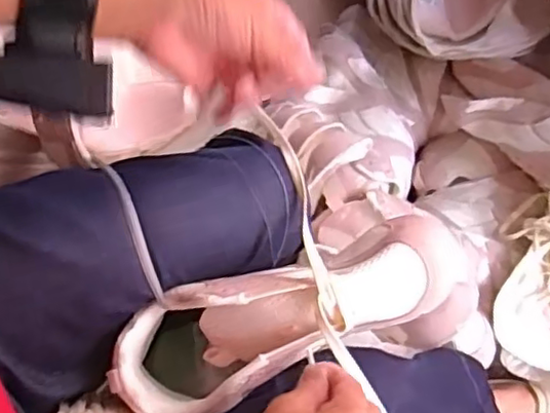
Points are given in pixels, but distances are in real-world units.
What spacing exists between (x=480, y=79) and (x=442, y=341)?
0.33 meters

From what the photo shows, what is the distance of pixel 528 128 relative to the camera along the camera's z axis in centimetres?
73.0

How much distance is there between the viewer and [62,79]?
0.34 meters

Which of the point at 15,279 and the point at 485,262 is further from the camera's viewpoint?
the point at 485,262

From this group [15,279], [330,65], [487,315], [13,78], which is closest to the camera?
[13,78]

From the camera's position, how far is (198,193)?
451mm

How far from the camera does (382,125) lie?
781mm

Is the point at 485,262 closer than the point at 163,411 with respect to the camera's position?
No

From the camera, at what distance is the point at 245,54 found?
37.2 centimetres

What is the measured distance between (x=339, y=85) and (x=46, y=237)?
1.571 ft

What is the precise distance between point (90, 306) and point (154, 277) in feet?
0.15

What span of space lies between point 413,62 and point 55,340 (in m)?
0.57

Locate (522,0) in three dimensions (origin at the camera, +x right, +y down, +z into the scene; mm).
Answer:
(270, -224, 723)

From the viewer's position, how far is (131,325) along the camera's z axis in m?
0.45

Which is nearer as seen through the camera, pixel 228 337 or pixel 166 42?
pixel 166 42

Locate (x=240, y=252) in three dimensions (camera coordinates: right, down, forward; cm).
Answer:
(-2.4, 3.2, 45.8)

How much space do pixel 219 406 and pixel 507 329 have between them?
430 millimetres

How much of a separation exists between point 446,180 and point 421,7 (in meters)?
0.20

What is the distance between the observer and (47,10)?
1.068 feet

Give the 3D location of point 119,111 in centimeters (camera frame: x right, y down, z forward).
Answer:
(-14.1, -8.6, 59.5)

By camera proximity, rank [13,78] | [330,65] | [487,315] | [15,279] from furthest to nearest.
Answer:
1. [330,65]
2. [487,315]
3. [15,279]
4. [13,78]

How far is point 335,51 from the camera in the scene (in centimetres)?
80.7

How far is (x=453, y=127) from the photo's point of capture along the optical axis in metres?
0.83
